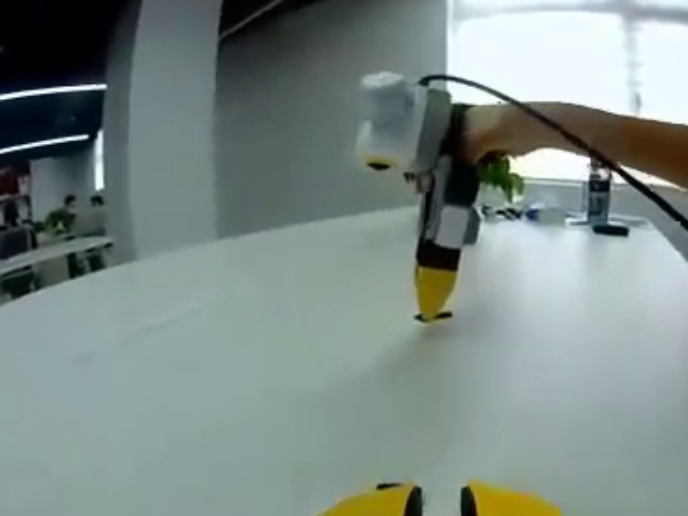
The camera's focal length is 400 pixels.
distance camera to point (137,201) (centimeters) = 244
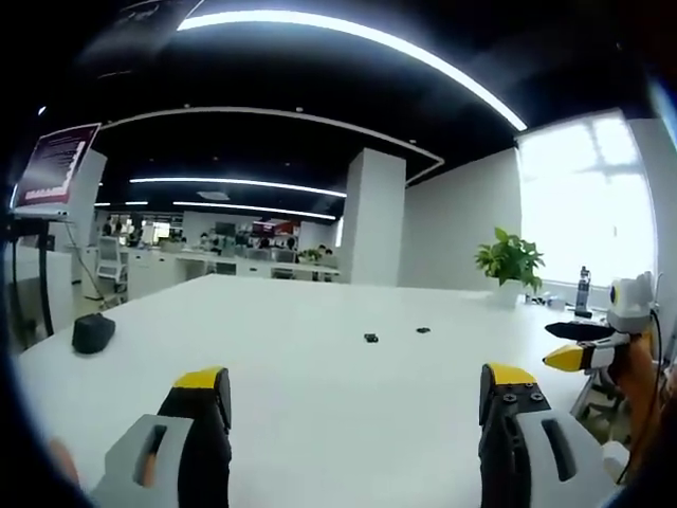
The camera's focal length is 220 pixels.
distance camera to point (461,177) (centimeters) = 265
